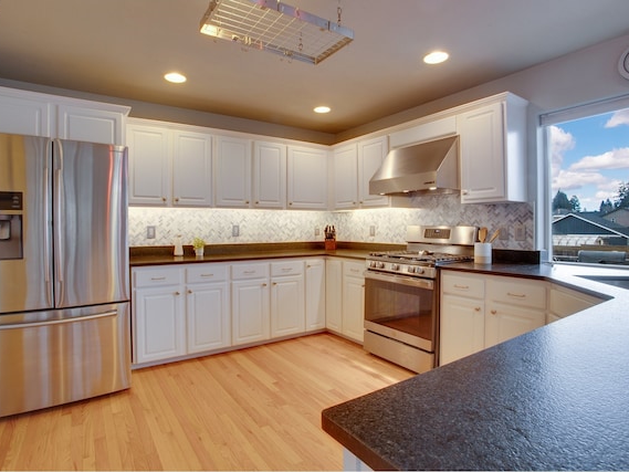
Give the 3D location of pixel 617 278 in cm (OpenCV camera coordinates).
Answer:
(189, 26, 233)

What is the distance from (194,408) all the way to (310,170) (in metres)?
2.91

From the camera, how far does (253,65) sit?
2863mm

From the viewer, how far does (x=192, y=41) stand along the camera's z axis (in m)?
2.46

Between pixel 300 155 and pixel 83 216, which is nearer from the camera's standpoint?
pixel 83 216

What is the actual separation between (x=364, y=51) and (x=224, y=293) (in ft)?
7.94

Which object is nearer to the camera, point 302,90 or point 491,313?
point 491,313

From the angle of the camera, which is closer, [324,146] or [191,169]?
[191,169]

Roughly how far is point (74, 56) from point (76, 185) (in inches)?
39.6

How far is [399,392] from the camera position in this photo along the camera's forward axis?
705 mm

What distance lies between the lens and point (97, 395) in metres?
2.58

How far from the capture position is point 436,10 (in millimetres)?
2168

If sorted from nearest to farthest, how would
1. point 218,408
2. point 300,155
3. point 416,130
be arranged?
point 218,408 < point 416,130 < point 300,155

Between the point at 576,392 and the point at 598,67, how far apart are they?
116 inches

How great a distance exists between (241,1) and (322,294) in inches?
121

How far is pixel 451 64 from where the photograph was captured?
9.54 ft

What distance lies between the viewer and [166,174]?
350 cm

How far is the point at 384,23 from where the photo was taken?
2.30 m

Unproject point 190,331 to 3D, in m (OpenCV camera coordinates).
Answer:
(-1.15, 0.88, 3.31)

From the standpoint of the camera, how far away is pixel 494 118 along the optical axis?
2.96 meters

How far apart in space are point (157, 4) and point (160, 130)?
5.14ft

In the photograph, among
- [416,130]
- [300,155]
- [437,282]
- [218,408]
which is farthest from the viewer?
[300,155]

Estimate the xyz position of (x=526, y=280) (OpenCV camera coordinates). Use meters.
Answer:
(1.42, 0.30, 2.47)
